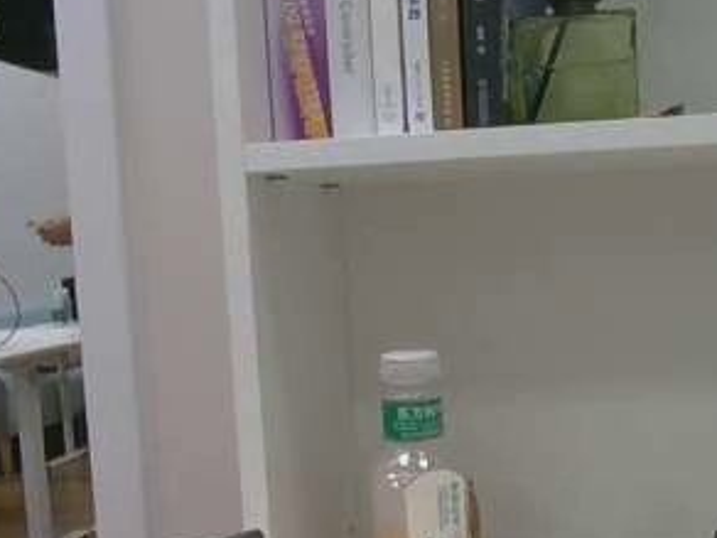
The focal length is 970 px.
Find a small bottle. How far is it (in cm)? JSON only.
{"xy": [423, 504], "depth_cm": 63.3}
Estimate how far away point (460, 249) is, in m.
0.849
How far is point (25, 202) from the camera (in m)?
5.367
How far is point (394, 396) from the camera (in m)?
0.644
